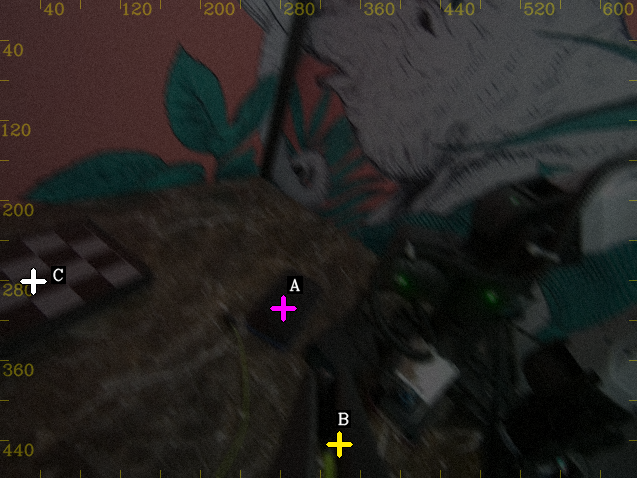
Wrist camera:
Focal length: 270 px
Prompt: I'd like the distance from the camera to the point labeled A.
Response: about 16.7in

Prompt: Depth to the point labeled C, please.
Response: about 12.1in

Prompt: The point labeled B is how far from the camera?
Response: about 2.6in

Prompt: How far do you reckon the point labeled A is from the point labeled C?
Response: about 11.5in

